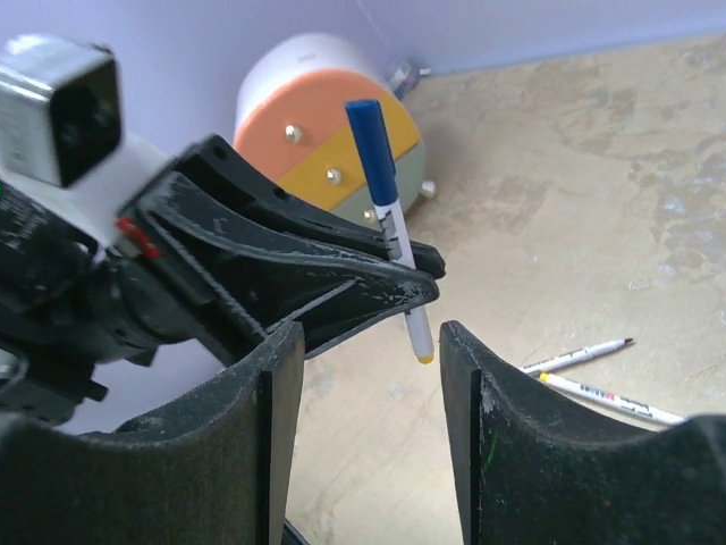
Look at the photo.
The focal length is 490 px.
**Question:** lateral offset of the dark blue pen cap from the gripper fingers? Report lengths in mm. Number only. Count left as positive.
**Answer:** 2

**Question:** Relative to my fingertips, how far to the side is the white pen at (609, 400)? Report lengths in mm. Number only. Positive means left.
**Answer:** -192

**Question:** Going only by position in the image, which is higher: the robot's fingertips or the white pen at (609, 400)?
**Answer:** the robot's fingertips

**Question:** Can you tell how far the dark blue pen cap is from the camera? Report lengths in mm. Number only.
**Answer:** 173

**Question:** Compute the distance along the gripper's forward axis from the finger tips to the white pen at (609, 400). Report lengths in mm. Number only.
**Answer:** 90

